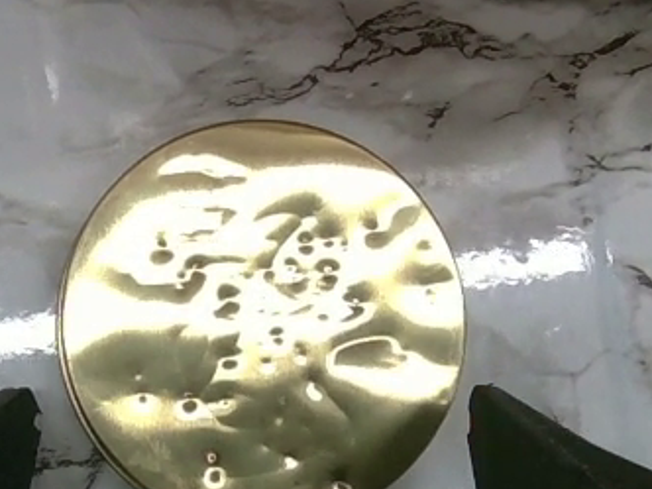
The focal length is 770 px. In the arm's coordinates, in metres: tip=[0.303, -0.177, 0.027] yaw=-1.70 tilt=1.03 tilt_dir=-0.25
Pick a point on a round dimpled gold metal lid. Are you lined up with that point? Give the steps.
Round dimpled gold metal lid: pixel (264, 326)
Spot straight below the gripper: (248, 409)
Gap right in the picture ≈ 0.003 m
Gap up in the picture ≈ 0.016 m
Picture right, in the arm's axes = (cos(yaw), sin(yaw)) = (cos(-1.70), sin(-1.70)) = (-0.129, -0.992)
Picture up, in the arm's axes = (-sin(yaw), cos(yaw)) = (0.992, -0.129)
Move = gap right × picture right + gap up × picture up = 0.003 × (-0.129, -0.992) + 0.016 × (0.992, -0.129) = (0.015, -0.005) m
Target = tip + move = (0.303, -0.177) + (0.015, -0.005) = (0.318, -0.182) m
Distance to move = √(0.015² + (-0.005)²) = 0.016 m
Lined up (within 0.02 m)? 0.016 < 0.02, so yes
